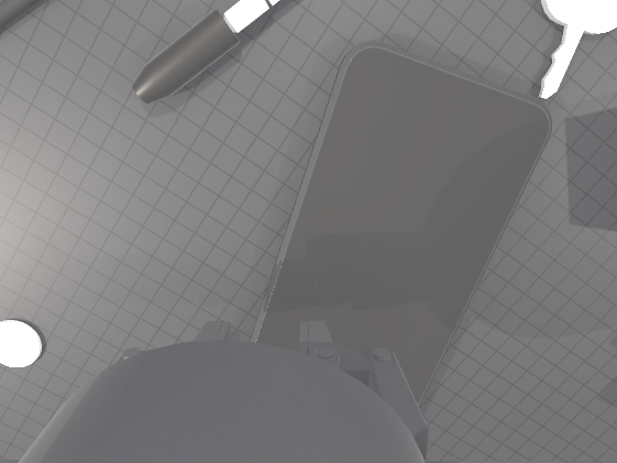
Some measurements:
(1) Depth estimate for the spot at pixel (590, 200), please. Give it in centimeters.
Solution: 15.7
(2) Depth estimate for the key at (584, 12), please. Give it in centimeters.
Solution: 13.7
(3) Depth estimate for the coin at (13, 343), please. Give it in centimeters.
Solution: 16.8
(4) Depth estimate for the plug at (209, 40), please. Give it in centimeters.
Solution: 13.0
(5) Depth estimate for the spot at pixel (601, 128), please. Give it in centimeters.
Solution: 15.0
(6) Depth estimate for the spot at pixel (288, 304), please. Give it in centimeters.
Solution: 15.8
